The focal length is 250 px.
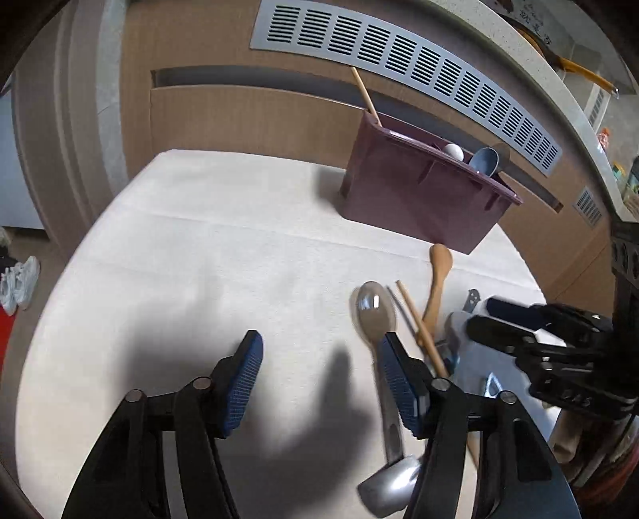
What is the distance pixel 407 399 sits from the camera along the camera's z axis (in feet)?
0.248

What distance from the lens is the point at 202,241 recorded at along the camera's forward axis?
18.3 cm

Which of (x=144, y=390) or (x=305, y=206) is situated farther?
(x=305, y=206)

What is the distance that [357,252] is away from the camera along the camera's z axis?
8.70 inches

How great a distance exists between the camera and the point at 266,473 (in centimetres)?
9.4

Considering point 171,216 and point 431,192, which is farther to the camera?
point 431,192

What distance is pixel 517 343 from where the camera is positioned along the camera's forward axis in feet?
0.356

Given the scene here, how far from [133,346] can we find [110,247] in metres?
0.094

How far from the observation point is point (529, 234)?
0.455 meters

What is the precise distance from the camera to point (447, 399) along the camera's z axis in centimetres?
6.6

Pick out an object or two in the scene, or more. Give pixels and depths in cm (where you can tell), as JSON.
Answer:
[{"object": "maroon utensil bin", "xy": [423, 191], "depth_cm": 21.6}, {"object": "white tablecloth", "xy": [199, 248], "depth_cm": 17.7}, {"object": "chopstick", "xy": [419, 327], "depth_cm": 17.7}, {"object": "metal spoon", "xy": [375, 311], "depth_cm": 17.2}, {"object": "upright wooden stick", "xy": [366, 95], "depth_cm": 20.9}, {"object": "grey vent grille", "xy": [399, 60]}]

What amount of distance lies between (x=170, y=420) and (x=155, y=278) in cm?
11.9

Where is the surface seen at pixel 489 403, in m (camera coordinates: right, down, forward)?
(0.063, 0.049, 0.065)

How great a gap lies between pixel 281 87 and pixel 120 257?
27.5 centimetres

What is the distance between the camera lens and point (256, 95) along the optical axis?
0.253 m

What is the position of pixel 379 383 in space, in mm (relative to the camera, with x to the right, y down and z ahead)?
(38, 74, 145)

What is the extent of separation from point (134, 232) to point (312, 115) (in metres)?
0.257

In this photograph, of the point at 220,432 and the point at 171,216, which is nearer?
the point at 220,432
